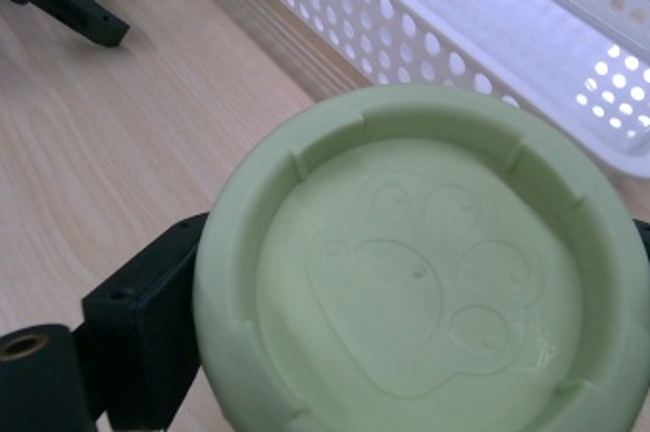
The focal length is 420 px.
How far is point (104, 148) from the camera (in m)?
0.21
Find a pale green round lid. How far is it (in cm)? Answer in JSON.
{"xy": [424, 298], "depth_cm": 7.5}
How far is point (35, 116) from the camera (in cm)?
22.3
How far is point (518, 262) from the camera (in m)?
0.08
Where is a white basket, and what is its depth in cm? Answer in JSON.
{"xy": [483, 31], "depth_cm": 26.2}
